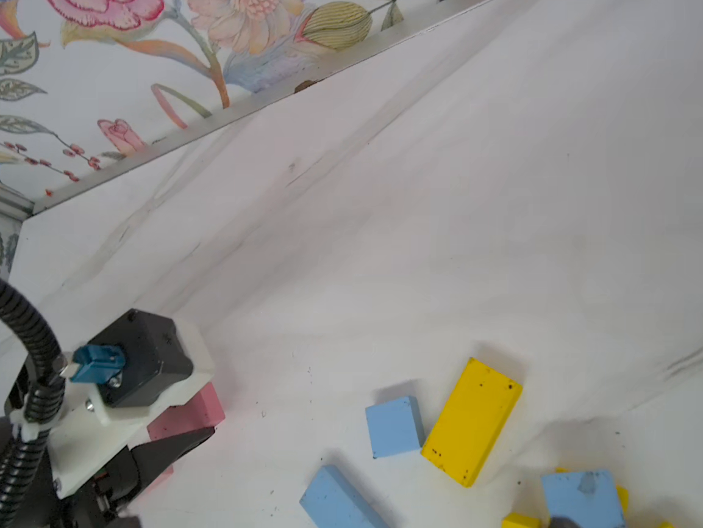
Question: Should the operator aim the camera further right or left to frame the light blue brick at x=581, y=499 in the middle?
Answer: Right

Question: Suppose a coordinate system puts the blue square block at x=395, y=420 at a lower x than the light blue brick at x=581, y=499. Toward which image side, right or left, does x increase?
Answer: Right

